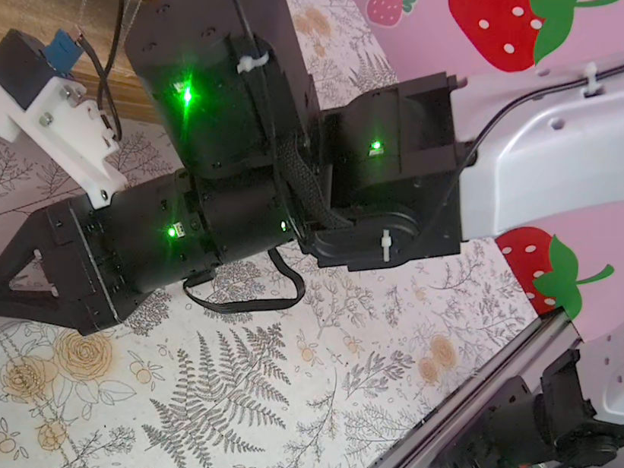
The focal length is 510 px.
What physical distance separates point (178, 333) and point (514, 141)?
259 mm

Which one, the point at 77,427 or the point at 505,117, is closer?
the point at 505,117

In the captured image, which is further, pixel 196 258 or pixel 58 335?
pixel 58 335

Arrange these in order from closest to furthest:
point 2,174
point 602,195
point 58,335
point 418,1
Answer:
point 602,195 < point 58,335 < point 2,174 < point 418,1

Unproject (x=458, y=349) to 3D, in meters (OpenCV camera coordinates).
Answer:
(0.162, 0.124, 0.566)

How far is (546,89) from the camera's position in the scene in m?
0.254

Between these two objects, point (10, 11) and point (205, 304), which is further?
point (10, 11)

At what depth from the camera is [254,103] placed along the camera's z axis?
0.230 meters

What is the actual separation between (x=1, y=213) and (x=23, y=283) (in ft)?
0.168

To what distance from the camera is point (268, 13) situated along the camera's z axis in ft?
0.760

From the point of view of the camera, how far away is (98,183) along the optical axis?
0.285 metres

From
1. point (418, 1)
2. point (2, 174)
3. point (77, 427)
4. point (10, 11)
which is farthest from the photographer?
point (418, 1)

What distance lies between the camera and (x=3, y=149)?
1.217 ft

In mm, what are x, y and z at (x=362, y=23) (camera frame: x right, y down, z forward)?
(70, -281, 814)

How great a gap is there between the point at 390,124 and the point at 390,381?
28.7cm

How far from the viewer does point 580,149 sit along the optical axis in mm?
241

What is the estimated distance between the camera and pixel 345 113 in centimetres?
27.0

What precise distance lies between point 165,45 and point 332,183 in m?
0.094

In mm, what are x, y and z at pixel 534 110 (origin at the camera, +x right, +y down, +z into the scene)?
(99, -49, 247)

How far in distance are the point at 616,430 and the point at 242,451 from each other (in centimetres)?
32.6

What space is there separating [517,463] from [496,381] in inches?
4.38

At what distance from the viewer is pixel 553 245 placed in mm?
786

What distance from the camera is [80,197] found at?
11.00 inches
